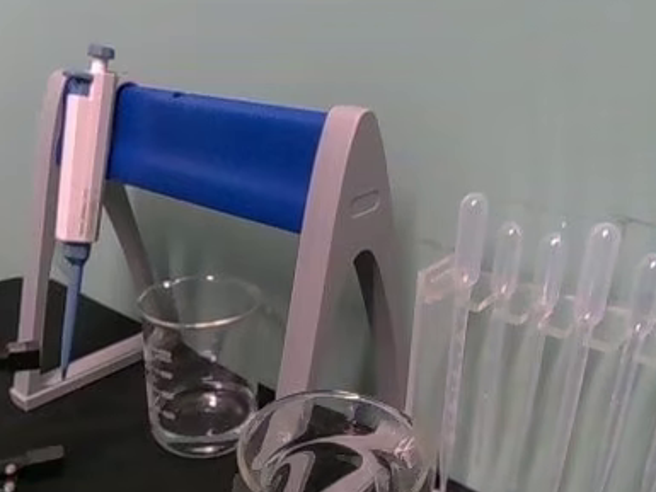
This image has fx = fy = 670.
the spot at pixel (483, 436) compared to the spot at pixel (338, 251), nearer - The spot at pixel (338, 251).
